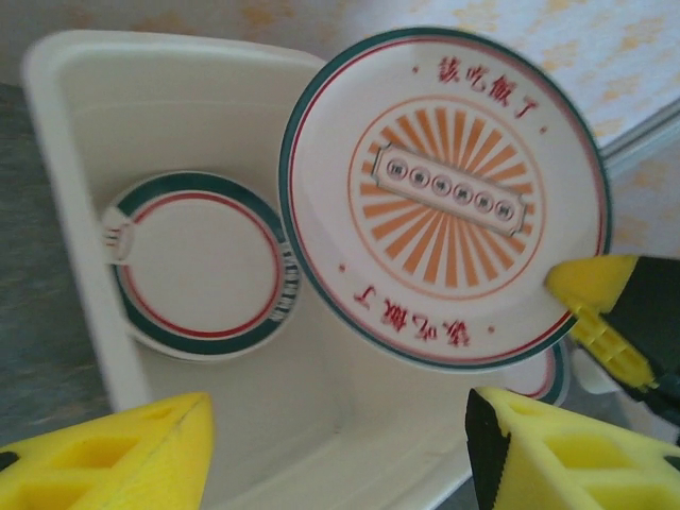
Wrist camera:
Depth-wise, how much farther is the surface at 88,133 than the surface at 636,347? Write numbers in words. Eleven centimetres.
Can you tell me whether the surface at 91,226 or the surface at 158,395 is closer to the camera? The surface at 91,226.
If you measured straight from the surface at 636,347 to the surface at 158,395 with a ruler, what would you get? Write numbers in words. Thirty-three centimetres.
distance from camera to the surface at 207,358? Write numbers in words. Thirty-four centimetres.
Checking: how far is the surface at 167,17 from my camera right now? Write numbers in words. Thirty-seven centimetres.
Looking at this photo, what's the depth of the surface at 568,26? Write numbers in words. Forty-six centimetres.
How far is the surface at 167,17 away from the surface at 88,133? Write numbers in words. Fifteen centimetres.
